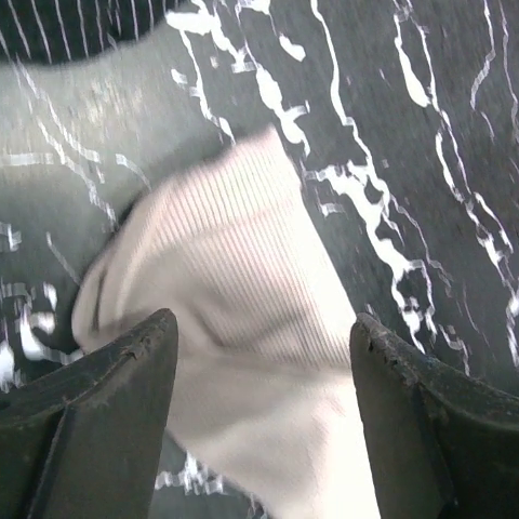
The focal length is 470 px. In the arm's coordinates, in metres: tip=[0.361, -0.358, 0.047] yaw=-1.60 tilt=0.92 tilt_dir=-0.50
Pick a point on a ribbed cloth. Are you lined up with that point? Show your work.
Ribbed cloth: at (241, 293)
Where the gripper would land if lowered vertically: (240, 312)
Error right in the image ≈ 0.000 m
Error up in the image ≈ 0.007 m
Image right, in the arm's axes = (cos(yaw), sin(yaw)) = (cos(-1.60), sin(-1.60)) = (-0.029, -1.000)
Image up, in the arm's axes = (-sin(yaw), cos(yaw)) = (1.000, -0.029)
Move = error right * image right + error up * image up = 0.000 * (-0.029, -1.000) + 0.007 * (1.000, -0.029) = (0.007, 0.000) m
New position = tip + move = (0.361, -0.358) + (0.007, 0.000) = (0.368, -0.358) m
Length of the move = sqrt(0.007^2 + 0.000^2) = 0.007 m
Lined up (within 0.02 m)? 0.007 < 0.02, so yes
